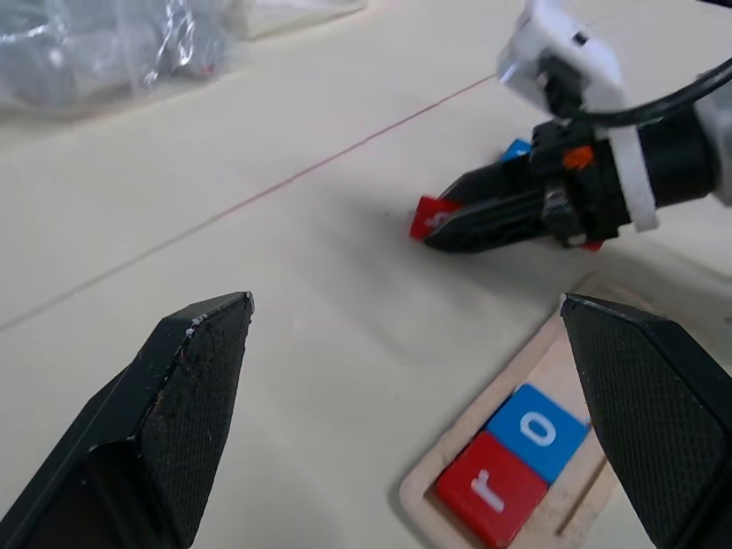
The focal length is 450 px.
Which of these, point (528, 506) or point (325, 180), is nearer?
point (528, 506)

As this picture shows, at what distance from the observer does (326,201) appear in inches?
10.74

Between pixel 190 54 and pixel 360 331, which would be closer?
pixel 360 331

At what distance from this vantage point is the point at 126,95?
320mm

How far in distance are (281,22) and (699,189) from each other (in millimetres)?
378

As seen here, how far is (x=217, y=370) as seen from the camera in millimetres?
81

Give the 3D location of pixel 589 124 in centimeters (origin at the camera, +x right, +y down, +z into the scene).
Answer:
(9.1, -6.2, 18.2)

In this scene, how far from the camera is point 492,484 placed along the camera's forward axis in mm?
164

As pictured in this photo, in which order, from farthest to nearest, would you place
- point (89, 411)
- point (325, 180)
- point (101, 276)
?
point (325, 180) > point (101, 276) > point (89, 411)

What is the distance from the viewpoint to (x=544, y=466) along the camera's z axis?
0.557 feet

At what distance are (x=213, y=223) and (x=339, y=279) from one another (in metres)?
0.083

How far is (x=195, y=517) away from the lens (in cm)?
7.1

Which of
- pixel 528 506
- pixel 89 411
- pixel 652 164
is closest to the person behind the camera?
pixel 89 411

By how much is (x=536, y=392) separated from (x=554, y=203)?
0.084m

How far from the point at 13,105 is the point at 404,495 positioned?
1.074ft

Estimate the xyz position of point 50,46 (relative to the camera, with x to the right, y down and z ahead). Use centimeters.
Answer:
(-18.9, -13.9, 26.7)

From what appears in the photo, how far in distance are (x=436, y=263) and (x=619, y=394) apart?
0.562ft

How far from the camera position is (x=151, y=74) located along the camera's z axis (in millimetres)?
319

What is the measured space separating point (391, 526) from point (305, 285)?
11.7 centimetres

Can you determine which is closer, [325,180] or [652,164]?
[652,164]

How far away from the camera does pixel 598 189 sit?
201 millimetres

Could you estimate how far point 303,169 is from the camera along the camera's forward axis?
293mm

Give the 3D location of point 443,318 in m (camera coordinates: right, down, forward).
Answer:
(0.038, 0.021, 0.223)
